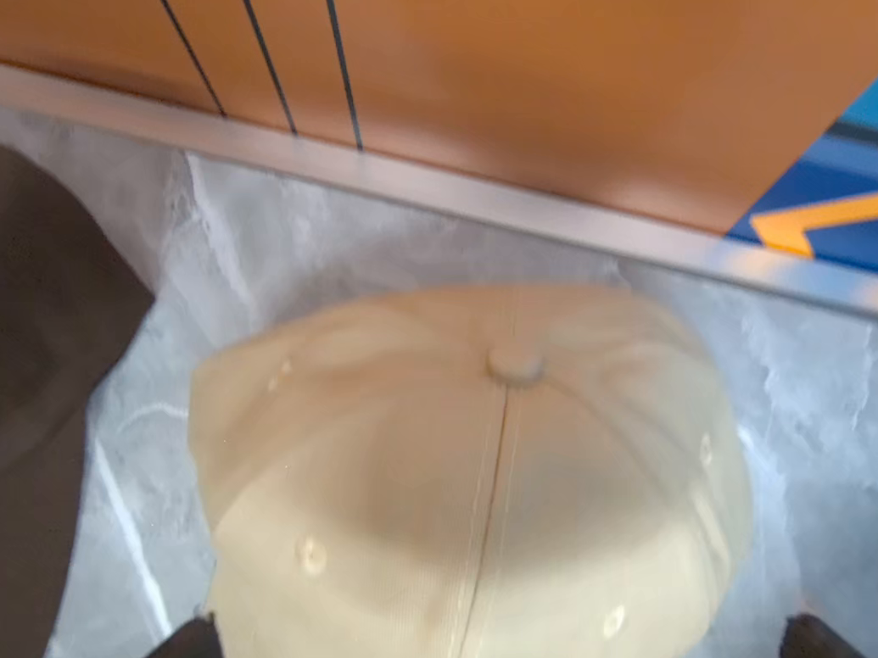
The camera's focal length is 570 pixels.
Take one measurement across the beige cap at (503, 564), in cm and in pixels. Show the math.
True size ~ 15.4 cm
Edge pixels: (218, 562), (734, 567)
Size in pixels = sqrt((734 - 218)**2 + (567 - 562)**2) = 516 px
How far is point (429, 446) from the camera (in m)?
0.15
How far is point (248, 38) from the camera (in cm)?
24.6
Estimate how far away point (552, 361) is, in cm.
16.8
